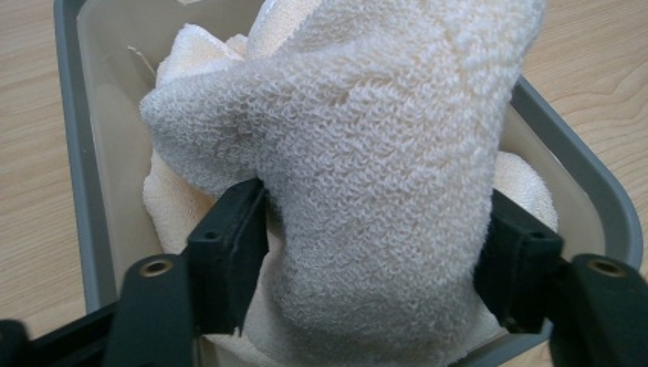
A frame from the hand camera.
Between pixel (x=236, y=220) and pixel (x=587, y=142), the more distant from the lens is pixel (x=587, y=142).
Between pixel (x=211, y=285) and pixel (x=613, y=60), the more distant from the lens is pixel (x=613, y=60).
Between pixel (x=610, y=266) and pixel (x=26, y=69), the more distant from the lens is pixel (x=26, y=69).
From the lens, pixel (x=145, y=276) is about 6 cm away.
distance from pixel (x=211, y=285) to pixel (x=610, y=266) is roughly 8 cm
